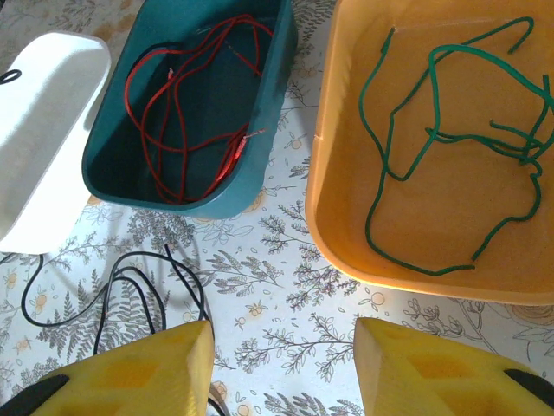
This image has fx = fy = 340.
What is the range offset of the white tub located at (52, 130) behind point (352, 223) (inches)?
~6.6 inches

Depth of point (219, 185) from the viewer (inches)?
~9.8 inches

What's the depth of point (194, 212) in this frame (inches)?
~9.8 inches

Which is the more distant of point (382, 235) and point (154, 267)?
point (154, 267)

What distance separates point (99, 196) from the camera (inches)?
~10.8 inches

